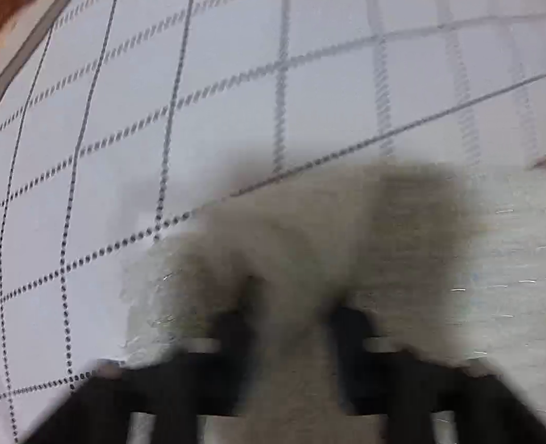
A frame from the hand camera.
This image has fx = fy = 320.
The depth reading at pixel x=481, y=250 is 12.4 cm.
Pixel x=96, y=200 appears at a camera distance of 12.6 cm.
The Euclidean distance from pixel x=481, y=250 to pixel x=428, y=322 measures 4.3 cm.
